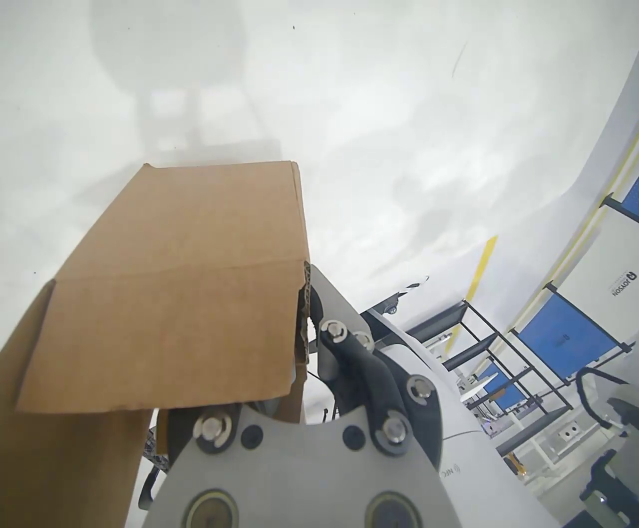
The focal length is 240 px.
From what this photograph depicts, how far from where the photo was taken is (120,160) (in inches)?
5.31

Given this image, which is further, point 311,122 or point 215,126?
point 311,122

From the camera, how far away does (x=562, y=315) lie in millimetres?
3114

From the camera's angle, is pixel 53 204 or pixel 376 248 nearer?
pixel 53 204

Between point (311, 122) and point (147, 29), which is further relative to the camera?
point (311, 122)

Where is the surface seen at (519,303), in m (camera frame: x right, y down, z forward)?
(2.980, 0.488, 3.173)

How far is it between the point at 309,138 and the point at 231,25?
0.076m

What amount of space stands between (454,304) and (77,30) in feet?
9.010

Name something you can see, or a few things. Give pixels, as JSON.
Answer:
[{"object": "carton", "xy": [170, 310]}]

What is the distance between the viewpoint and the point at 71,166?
126 mm

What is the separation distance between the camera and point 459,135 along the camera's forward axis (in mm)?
224

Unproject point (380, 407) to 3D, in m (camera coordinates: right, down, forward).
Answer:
(0.020, 0.037, 0.063)

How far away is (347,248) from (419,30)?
18.8cm

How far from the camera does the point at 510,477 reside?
32.7cm

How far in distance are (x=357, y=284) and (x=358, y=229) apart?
0.100 m

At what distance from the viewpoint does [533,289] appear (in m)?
2.995

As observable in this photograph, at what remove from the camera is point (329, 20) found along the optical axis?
0.420 ft

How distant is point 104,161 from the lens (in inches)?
5.19
